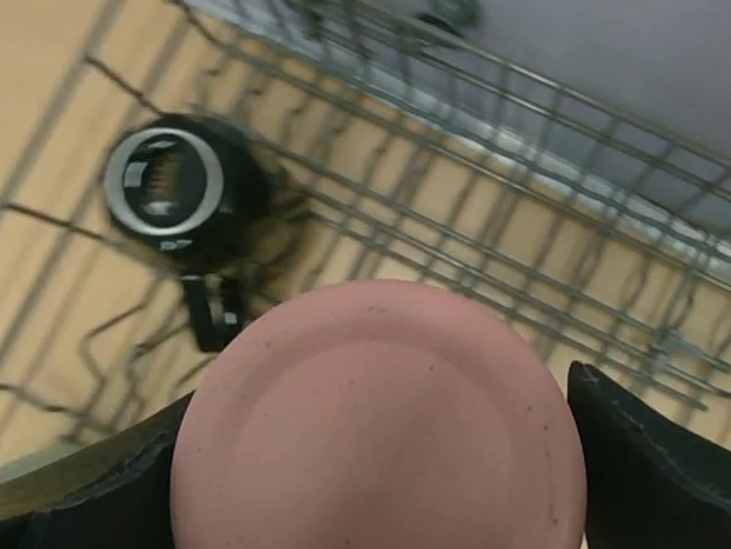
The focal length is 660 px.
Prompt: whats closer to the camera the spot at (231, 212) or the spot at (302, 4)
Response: spot at (231, 212)

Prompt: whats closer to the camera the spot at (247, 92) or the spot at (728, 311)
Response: spot at (728, 311)

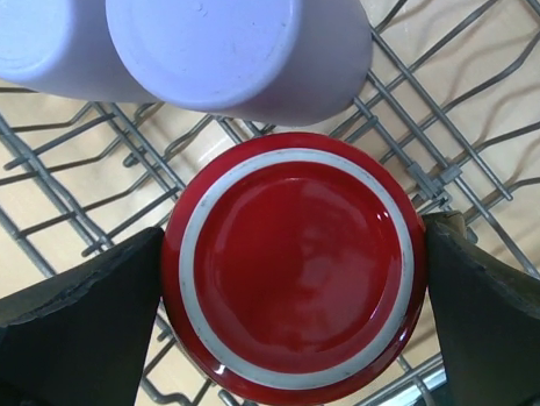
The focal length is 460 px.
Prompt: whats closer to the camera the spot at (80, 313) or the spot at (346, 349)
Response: spot at (80, 313)

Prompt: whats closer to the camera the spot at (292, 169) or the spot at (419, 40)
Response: spot at (292, 169)

